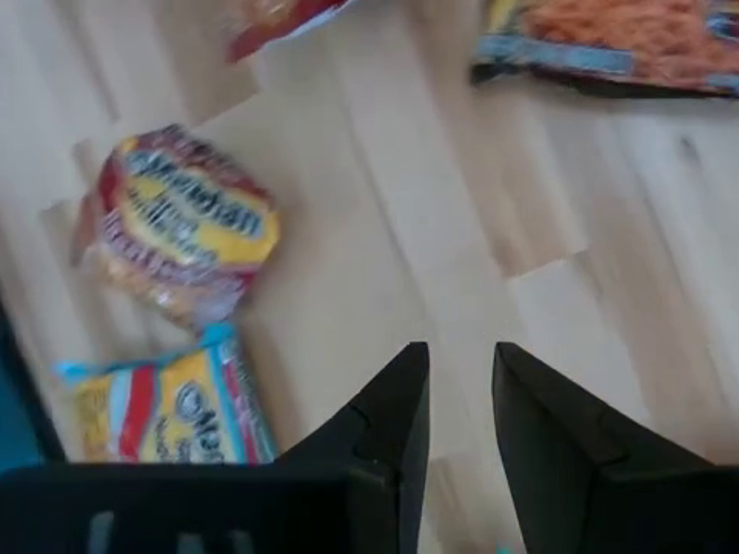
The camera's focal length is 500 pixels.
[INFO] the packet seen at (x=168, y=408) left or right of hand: left
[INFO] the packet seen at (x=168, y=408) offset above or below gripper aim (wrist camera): down 106 millimetres
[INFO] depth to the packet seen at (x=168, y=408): 273 millimetres
